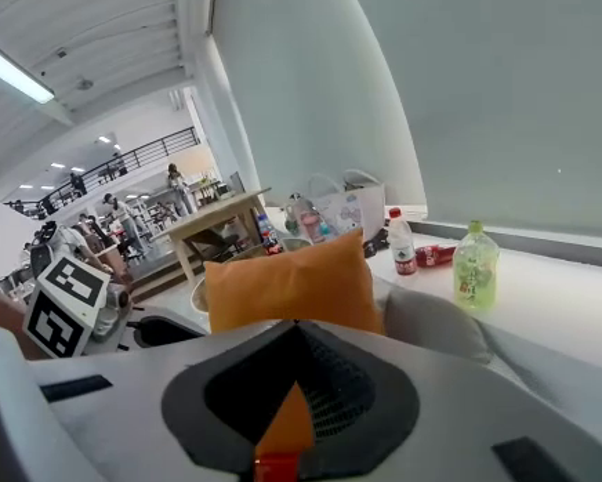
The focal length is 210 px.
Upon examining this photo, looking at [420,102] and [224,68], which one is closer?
[420,102]

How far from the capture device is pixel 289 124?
1.189 m

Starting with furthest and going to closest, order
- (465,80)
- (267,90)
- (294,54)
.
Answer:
(267,90) > (294,54) > (465,80)

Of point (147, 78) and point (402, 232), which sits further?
point (147, 78)

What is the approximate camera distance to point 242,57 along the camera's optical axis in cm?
121.5

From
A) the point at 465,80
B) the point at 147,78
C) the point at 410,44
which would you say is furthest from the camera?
the point at 147,78

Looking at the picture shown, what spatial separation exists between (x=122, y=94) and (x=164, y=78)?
0.685m

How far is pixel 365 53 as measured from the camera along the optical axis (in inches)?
20.89

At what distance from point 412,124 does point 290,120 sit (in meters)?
0.850

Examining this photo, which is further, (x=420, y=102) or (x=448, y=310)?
(x=420, y=102)

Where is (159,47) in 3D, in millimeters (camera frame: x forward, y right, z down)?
(1640, -1768, -2348)

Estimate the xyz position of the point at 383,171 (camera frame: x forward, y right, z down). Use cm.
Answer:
(79.4, 33.7, -27.7)

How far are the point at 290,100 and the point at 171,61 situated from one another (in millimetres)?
2638

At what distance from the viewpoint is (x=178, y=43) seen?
5.710ft

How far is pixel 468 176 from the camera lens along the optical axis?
1.465 feet

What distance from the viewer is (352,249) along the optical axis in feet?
1.432

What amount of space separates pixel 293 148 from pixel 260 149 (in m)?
0.628

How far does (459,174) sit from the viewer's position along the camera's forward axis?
47.0 cm

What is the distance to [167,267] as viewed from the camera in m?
2.664

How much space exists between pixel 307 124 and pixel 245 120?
3.503 feet

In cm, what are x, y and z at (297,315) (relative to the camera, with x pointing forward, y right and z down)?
(38.8, -0.6, 14.1)

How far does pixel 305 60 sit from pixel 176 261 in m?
2.895

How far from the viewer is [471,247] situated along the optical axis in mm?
367
